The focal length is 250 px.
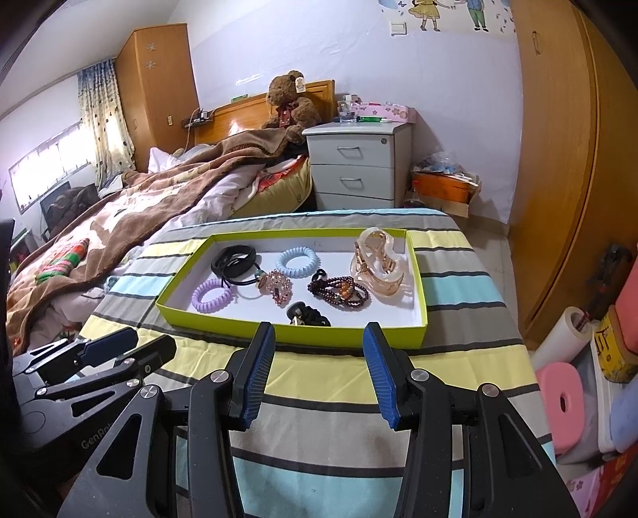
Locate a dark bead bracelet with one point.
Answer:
(339, 293)

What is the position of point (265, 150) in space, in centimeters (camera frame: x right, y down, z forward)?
(-24.3, -55.1, 104.8)

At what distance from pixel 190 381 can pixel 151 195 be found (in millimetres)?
1219

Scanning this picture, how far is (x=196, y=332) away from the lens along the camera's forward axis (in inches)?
9.32

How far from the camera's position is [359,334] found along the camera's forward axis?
18.8 cm

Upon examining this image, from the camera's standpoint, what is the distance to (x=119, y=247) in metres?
0.547

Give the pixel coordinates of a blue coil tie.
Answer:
(297,262)

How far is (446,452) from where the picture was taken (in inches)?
1.65

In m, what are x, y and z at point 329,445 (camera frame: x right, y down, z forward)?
(0.008, 0.125, 0.140)

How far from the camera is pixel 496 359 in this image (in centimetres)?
16.4

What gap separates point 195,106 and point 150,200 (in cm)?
150.4

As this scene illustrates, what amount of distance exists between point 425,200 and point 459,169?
316mm

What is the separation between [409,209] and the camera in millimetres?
400

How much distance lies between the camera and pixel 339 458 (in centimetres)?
13.1

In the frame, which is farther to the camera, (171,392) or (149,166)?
(149,166)

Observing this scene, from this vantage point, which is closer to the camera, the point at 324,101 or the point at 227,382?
the point at 227,382

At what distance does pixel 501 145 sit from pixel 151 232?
156.4 centimetres

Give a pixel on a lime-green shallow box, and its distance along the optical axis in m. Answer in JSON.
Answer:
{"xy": [223, 325], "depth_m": 0.215}

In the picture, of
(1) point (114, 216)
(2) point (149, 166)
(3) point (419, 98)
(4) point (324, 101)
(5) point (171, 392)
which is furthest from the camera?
(2) point (149, 166)

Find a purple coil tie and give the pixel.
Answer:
[212,296]

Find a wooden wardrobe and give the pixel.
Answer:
(566, 179)

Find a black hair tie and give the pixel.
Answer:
(309,314)

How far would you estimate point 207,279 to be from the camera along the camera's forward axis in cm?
30.7
